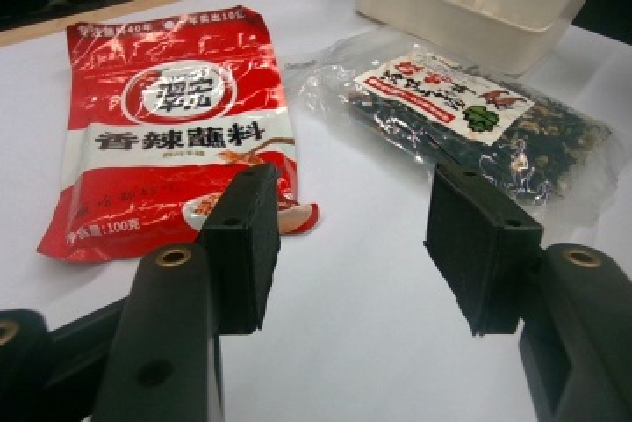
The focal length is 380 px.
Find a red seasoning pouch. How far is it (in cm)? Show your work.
Pixel: (178, 118)
Edges: (65, 144), (289, 122)
Size in the image = √((289 − 65)² + (144 − 122)²) = 225 px
Physical size ≈ 15.4 cm
Depth = focal length × physical size ÷ size in the image = 380 × 15.4 ÷ 225 = 26.0 cm
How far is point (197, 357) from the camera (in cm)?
5.4
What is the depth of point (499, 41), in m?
0.361
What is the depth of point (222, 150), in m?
0.261
